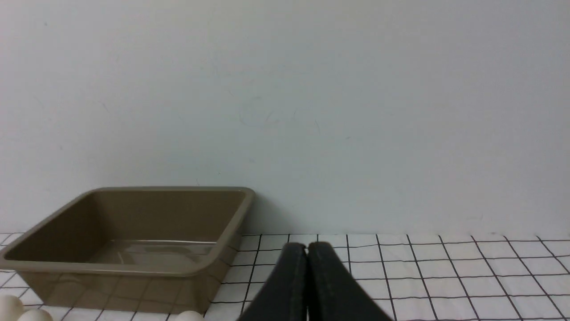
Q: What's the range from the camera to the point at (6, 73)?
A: 64.7 centimetres
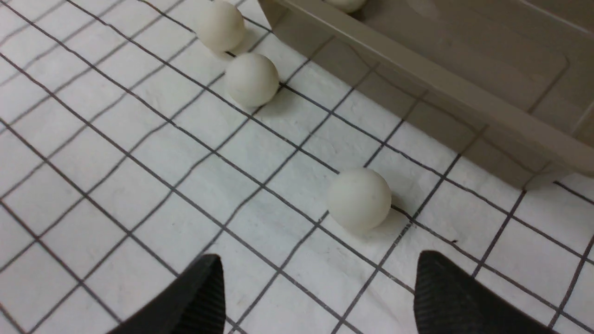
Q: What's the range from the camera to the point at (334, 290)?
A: 25.5 centimetres
